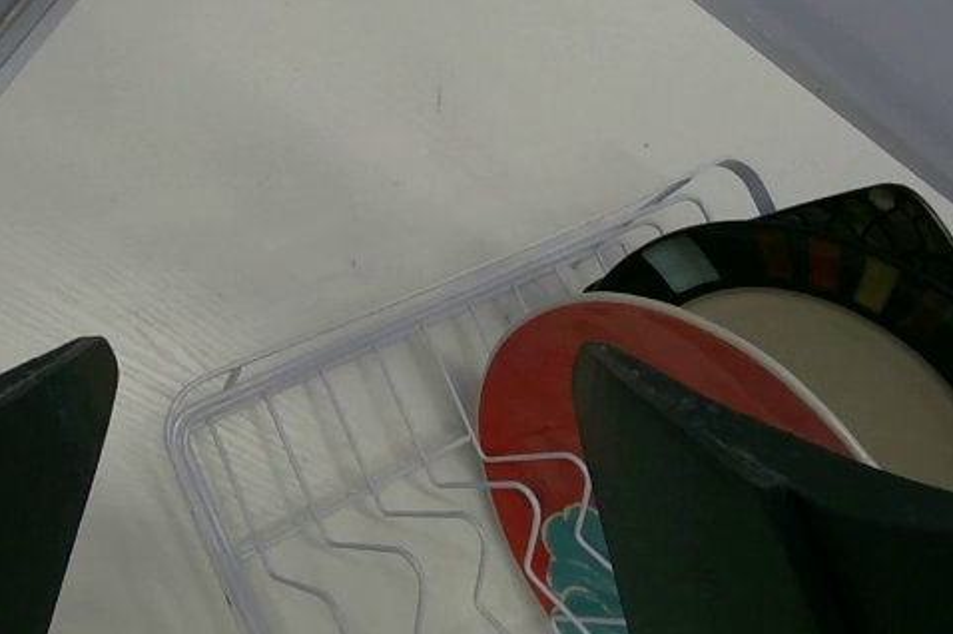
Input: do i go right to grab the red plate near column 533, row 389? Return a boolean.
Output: True
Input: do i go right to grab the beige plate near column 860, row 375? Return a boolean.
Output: True
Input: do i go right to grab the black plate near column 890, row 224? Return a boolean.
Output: True
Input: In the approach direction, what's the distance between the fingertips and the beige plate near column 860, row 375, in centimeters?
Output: 8.2 cm.
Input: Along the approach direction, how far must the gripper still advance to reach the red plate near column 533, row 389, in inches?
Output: 3.9 in.
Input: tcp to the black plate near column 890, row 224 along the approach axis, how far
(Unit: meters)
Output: 0.109 m.
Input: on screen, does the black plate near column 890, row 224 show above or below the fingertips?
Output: Above.
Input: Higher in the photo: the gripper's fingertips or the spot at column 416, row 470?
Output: The gripper's fingertips.
